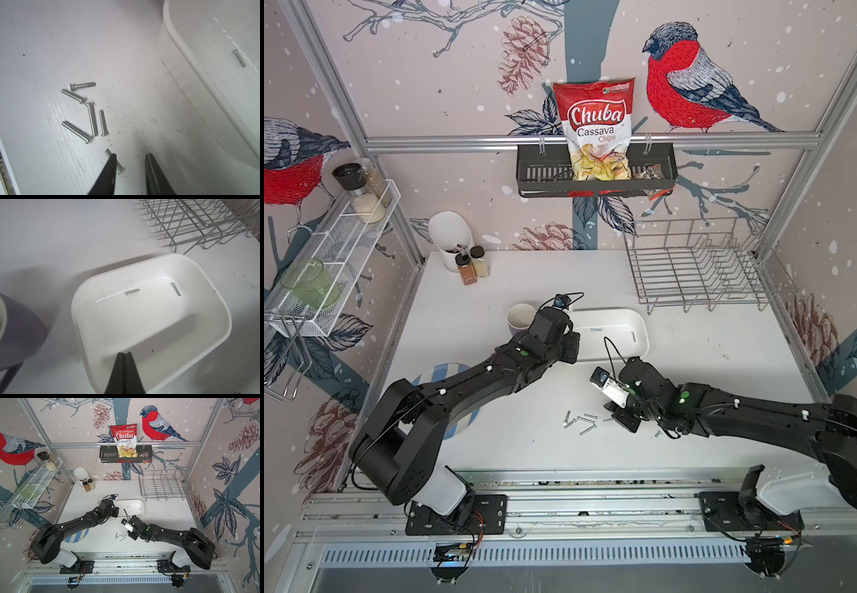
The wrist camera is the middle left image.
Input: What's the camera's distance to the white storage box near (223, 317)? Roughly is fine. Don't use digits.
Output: twenty centimetres
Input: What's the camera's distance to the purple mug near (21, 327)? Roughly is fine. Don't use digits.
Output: eleven centimetres
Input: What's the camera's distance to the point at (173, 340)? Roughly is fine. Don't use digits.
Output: twenty-three centimetres
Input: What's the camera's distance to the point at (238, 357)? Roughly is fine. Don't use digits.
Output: twenty-four centimetres
